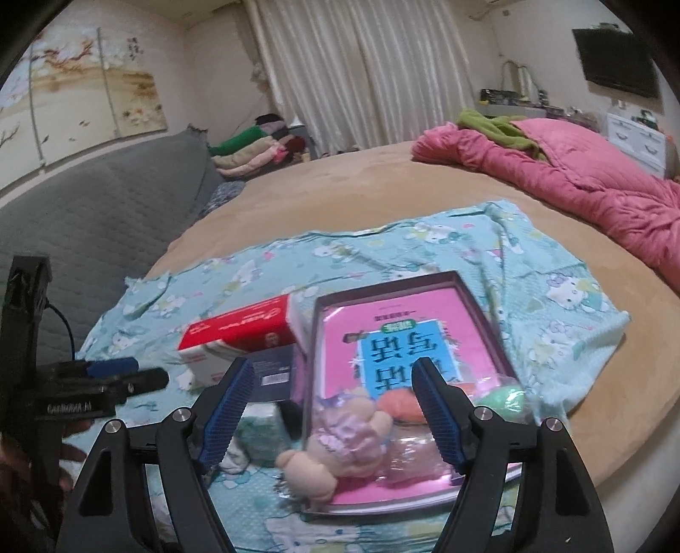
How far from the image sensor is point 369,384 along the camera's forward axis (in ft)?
0.948

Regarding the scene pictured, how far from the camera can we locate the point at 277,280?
0.540 meters

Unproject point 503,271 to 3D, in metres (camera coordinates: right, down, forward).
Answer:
(0.271, -0.032, 0.361)

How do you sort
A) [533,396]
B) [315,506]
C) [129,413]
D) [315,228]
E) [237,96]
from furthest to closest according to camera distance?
[237,96], [315,228], [129,413], [533,396], [315,506]

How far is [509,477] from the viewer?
0.437 ft

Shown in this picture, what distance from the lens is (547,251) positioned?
1.191 feet

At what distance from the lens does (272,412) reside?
0.733ft

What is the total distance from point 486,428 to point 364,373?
245 millimetres

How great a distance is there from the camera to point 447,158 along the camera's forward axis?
88.6 cm

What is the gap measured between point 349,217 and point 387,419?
0.588 metres

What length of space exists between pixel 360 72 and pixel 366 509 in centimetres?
301.1

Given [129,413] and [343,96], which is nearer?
[129,413]

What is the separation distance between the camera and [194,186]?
1300 mm

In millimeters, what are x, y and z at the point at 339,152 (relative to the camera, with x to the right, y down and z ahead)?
(41, -1458, 2482)

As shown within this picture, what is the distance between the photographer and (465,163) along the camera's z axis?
807 mm

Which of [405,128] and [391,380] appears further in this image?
[405,128]

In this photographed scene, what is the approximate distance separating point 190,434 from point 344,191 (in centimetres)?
92.5

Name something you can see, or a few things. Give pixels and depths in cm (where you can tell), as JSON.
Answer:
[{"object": "lilac dress", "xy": [340, 443], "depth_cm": 17.9}, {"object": "orange cloth roll", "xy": [400, 404], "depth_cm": 22.7}, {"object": "clear wrapped packet", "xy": [408, 460]}]
